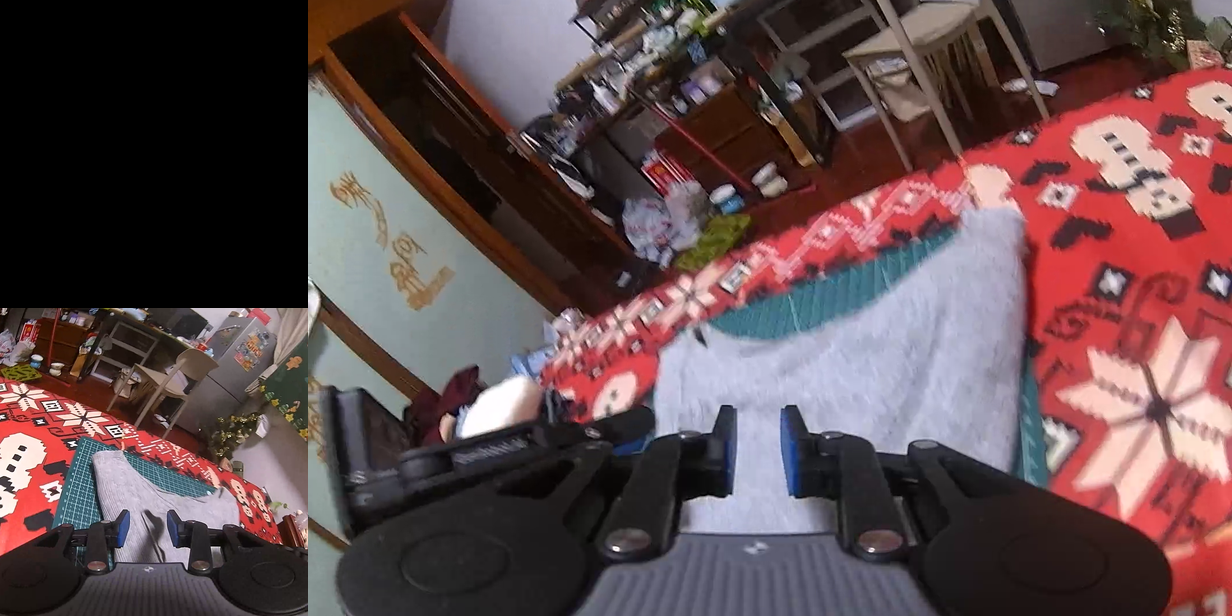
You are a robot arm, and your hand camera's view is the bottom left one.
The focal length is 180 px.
Q1. What's the camera's distance to the grey garment @ (140, 487)?
A) 0.116 metres B) 0.213 metres C) 0.392 metres D) 0.722 metres
A1. B

Q2. What's the camera's distance to point (90, 460)?
A) 0.141 metres B) 0.389 metres C) 0.234 metres
A2. C

Q3. What's the camera's distance to point (146, 380)?
A) 2.855 metres B) 1.517 metres C) 5.374 metres
A3. B

Q4. What's the camera's distance to the green mat @ (78, 487)?
A) 0.295 metres B) 0.667 metres C) 0.444 metres D) 0.196 metres
A4. D

Q5. What's the camera's distance to point (116, 433)?
A) 0.316 metres B) 0.178 metres C) 0.560 metres
A5. A

Q6. What's the camera's distance to point (158, 491)?
A) 0.245 metres B) 0.144 metres
A6. A

Q7. Tell me if point (150, 510) is farther away than point (240, 438).
A) Yes B) No
A7. B

Q8. What's the depth of point (126, 372) in this frame?
A) 3.157 metres B) 1.502 metres C) 0.715 metres
A8. B

